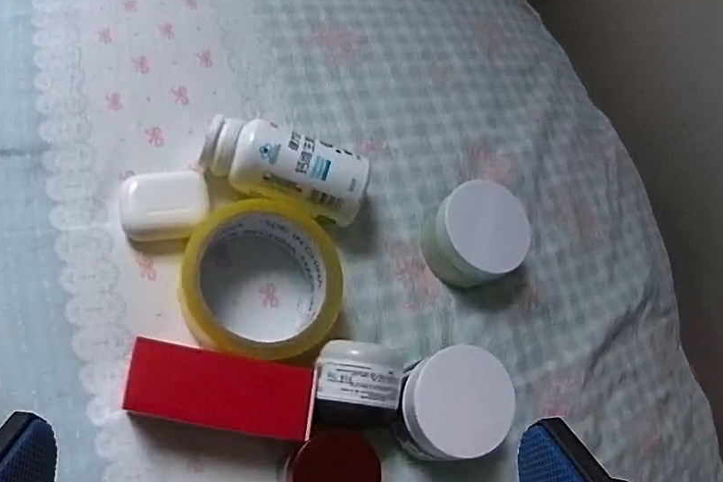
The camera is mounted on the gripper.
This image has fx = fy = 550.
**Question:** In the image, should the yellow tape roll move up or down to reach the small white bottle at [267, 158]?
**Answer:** up

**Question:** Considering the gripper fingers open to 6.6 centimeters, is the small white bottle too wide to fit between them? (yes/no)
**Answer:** no

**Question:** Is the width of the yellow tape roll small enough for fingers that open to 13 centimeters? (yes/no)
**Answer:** yes

